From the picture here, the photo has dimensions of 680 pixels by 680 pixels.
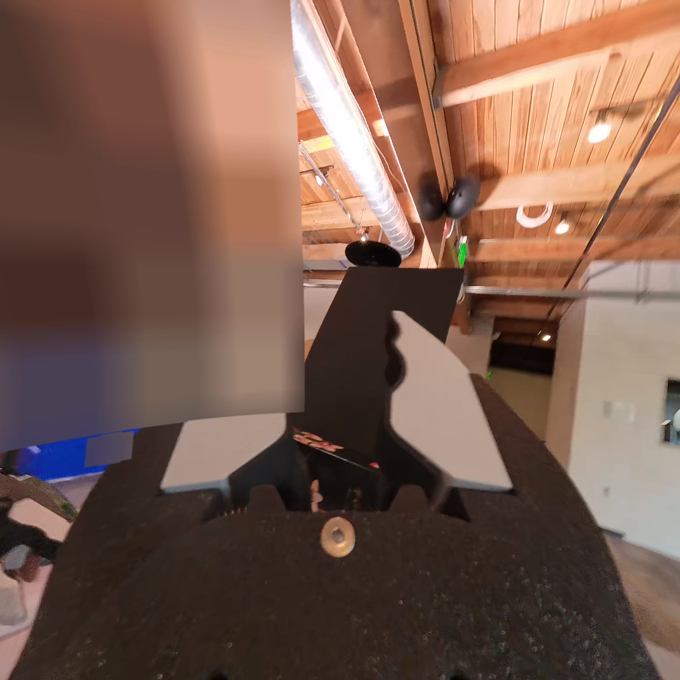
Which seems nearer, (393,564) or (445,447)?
(393,564)

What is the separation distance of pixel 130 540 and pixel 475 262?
5499 millimetres

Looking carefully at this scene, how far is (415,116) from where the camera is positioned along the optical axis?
190.5 cm

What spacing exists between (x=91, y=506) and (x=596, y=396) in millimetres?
5061

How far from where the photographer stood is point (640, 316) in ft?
12.168

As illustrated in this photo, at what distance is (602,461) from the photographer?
11.647ft

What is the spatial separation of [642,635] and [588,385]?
2.896 m

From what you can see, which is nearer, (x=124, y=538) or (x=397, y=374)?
(x=124, y=538)

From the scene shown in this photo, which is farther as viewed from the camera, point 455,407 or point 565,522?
point 455,407

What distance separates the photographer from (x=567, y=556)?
5.1 cm

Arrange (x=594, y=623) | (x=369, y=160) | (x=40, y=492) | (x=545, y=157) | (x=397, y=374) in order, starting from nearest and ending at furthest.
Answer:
(x=594, y=623) → (x=397, y=374) → (x=40, y=492) → (x=369, y=160) → (x=545, y=157)

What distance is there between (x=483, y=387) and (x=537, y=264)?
18.006 feet

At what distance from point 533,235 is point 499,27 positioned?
2577mm

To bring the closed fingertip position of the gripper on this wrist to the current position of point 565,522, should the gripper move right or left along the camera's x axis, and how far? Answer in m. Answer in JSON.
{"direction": "right", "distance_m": 0.045}

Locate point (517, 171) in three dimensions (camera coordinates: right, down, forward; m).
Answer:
(1.817, -1.727, 2.919)

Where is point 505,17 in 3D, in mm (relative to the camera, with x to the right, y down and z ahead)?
(1058, -2063, 1827)

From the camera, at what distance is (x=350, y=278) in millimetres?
728

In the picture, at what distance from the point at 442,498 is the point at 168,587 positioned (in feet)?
0.169

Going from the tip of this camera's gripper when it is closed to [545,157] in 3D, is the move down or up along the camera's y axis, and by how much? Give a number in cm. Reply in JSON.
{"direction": "up", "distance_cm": 171.5}

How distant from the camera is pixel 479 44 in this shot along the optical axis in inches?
78.32

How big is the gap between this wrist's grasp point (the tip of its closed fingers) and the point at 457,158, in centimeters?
355.8

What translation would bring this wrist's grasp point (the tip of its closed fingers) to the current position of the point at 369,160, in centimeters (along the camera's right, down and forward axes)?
(22.9, -138.8, 207.7)

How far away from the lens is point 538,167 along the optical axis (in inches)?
110.76

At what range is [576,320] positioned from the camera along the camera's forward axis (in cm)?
444.3

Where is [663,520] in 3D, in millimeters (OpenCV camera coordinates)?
(3628, 2030, 3203)

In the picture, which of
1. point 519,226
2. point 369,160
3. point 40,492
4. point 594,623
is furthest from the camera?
point 519,226

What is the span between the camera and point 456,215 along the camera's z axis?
9.364 ft
